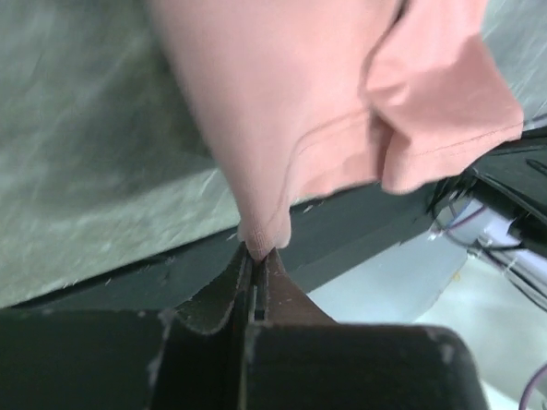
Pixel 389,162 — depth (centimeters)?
21.3 cm
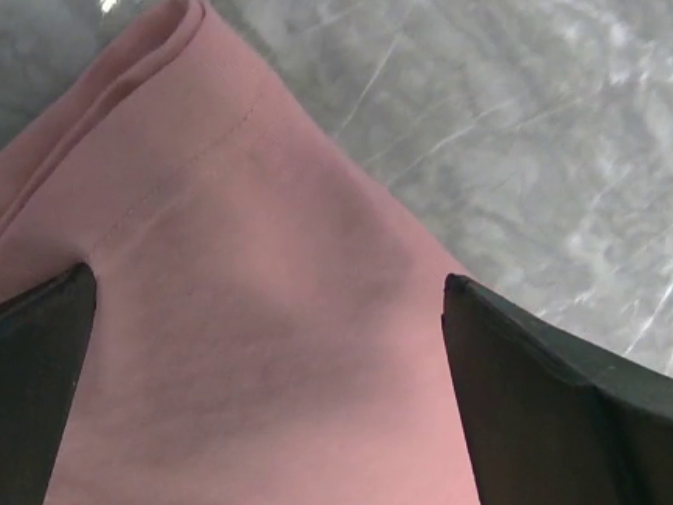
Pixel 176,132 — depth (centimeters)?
13.9 cm
